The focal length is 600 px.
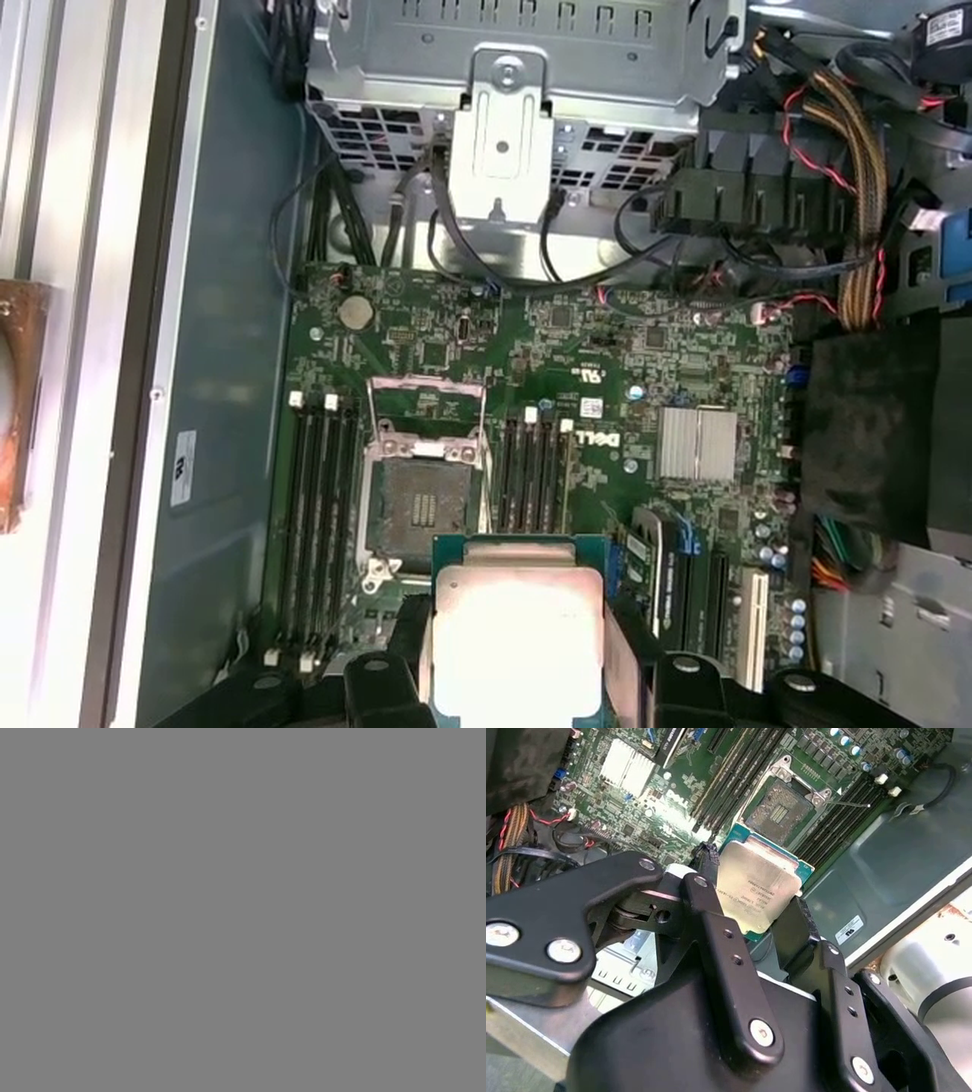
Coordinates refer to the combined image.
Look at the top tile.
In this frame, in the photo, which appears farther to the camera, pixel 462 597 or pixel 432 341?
pixel 432 341

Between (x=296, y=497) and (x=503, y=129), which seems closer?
(x=503, y=129)

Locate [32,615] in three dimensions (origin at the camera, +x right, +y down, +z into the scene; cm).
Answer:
(-28.2, 15.2, 37.2)

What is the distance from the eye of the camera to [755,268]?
0.299 meters

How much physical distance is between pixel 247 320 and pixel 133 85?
0.222 metres

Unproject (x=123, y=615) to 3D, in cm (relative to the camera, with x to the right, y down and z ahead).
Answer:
(-12.5, 8.4, 20.6)

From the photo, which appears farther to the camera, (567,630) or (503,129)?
(503,129)

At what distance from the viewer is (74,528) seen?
37.5cm

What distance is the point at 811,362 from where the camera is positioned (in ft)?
1.109

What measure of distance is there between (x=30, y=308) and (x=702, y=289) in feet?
1.361

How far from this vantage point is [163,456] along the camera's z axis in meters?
0.210

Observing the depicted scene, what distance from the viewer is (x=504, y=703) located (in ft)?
0.493

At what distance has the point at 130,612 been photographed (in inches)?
8.12

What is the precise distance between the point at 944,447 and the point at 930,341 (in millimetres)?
46

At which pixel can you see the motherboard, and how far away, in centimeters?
(684, 365), 36.5 centimeters

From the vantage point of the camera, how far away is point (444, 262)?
1.243 ft

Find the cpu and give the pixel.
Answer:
(516, 637)

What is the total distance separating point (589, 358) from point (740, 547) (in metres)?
0.145

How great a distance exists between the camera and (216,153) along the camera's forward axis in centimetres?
23.4
